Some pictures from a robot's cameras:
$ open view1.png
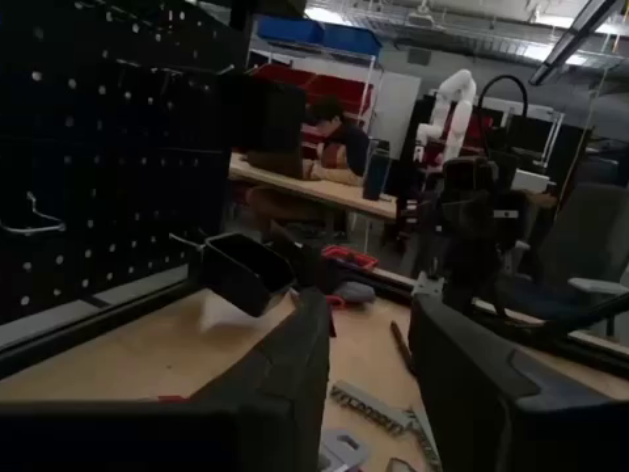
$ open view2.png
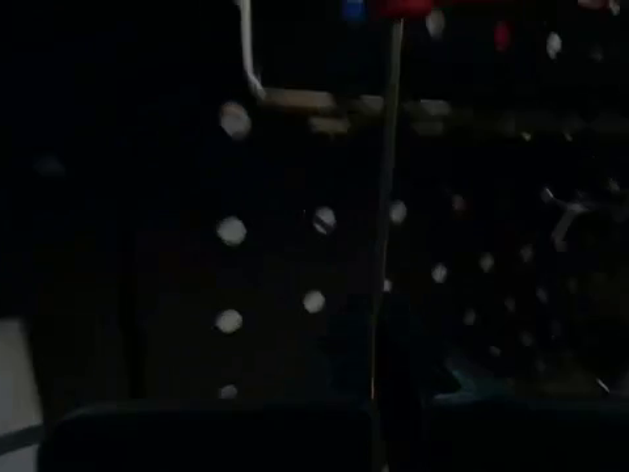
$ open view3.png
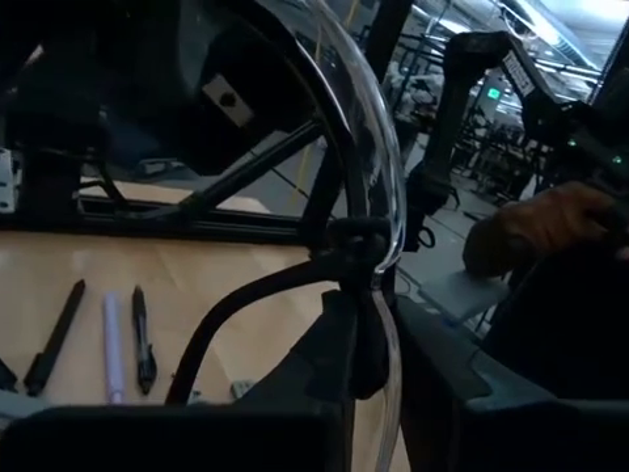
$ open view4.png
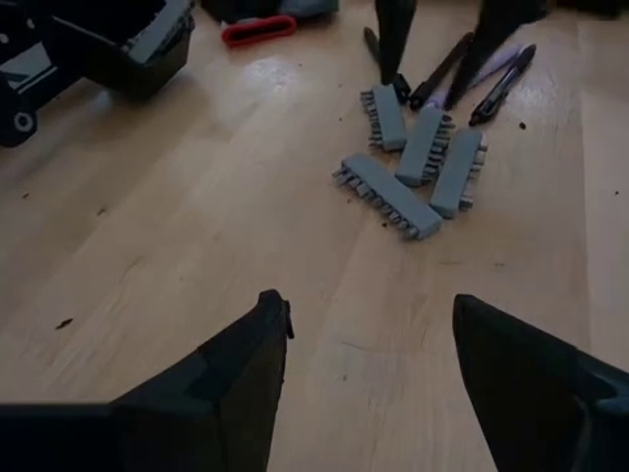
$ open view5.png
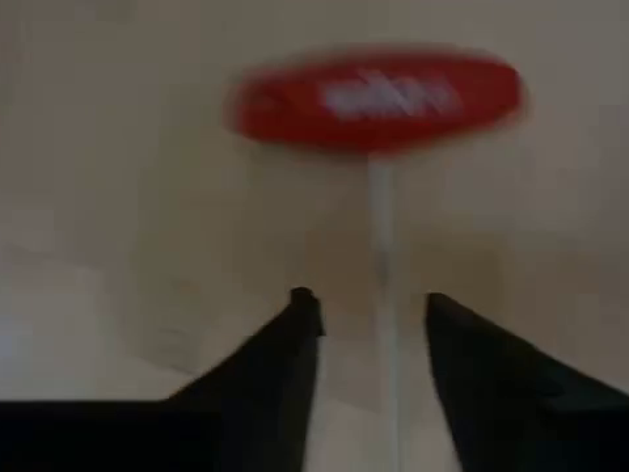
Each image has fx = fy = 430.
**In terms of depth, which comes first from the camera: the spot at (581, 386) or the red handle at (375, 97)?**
The spot at (581, 386).

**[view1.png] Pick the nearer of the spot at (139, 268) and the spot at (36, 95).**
The spot at (36, 95).

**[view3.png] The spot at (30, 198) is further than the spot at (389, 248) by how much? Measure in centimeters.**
About 35.8 cm.

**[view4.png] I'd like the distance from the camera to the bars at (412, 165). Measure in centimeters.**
About 28.9 cm.

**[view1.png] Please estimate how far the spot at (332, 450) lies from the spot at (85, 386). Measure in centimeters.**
About 21.6 cm.

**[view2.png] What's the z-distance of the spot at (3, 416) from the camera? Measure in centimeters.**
About 124.5 cm.

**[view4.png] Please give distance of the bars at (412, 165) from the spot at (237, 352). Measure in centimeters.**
About 24.0 cm.

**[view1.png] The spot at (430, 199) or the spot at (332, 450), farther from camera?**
The spot at (430, 199).

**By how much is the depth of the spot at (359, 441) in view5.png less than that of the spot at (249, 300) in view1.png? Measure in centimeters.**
39.0 cm.

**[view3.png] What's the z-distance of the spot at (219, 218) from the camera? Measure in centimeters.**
About 62.4 cm.

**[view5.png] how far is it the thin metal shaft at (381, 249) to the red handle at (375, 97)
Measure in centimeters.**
About 4.6 cm.

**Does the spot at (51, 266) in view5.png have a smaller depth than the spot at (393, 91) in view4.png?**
Yep.

